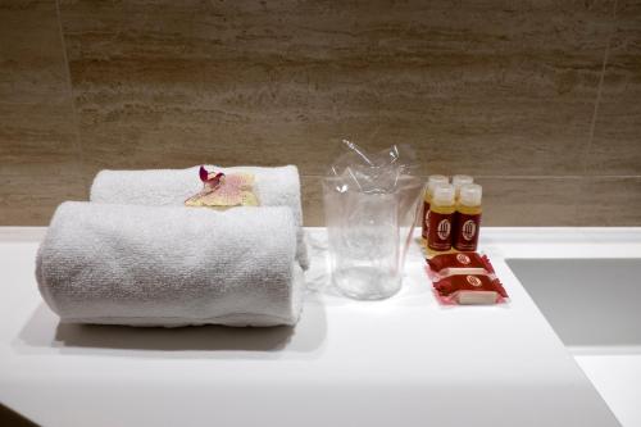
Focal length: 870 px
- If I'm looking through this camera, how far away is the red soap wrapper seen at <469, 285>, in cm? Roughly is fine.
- Maybe 78 centimeters.
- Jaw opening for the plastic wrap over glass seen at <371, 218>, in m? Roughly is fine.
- About 0.09 meters, judging by the image.
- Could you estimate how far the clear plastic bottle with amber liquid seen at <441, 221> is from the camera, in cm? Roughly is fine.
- It's roughly 83 centimeters from the lens.
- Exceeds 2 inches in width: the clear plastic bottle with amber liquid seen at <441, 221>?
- nope
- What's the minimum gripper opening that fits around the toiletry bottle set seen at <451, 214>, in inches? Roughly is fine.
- Around 2 inches across.
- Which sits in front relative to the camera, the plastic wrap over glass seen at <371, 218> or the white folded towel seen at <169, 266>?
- The white folded towel is closer.
